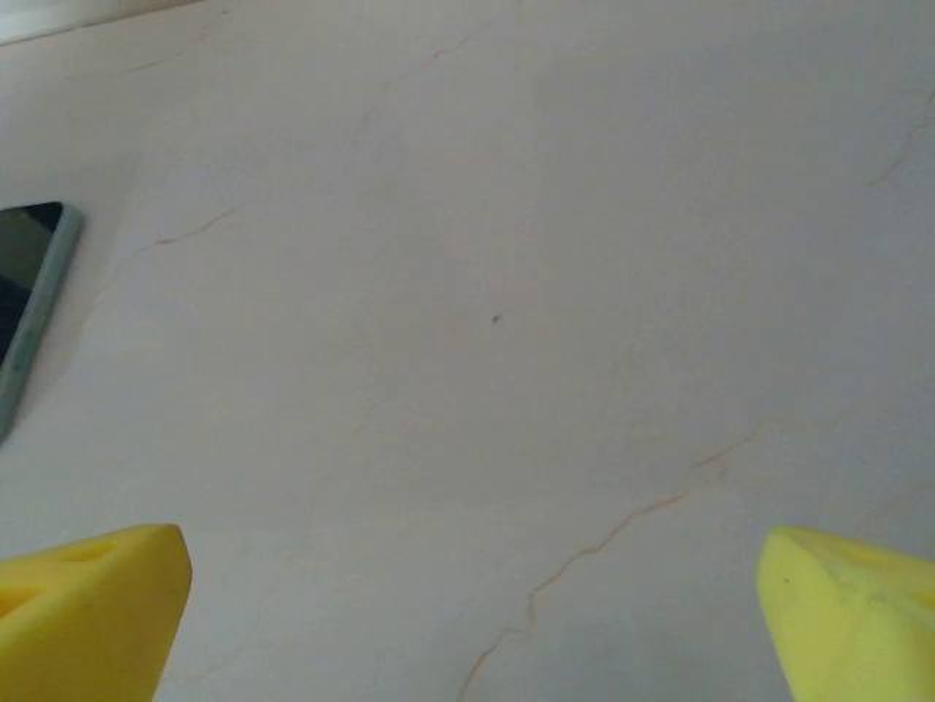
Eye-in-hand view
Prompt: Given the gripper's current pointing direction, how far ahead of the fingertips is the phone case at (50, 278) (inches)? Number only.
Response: 8.5

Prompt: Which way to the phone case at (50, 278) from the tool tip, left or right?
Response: left

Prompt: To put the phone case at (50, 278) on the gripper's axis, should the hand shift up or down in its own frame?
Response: down

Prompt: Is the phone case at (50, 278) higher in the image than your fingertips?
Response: yes

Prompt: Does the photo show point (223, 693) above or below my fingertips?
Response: below

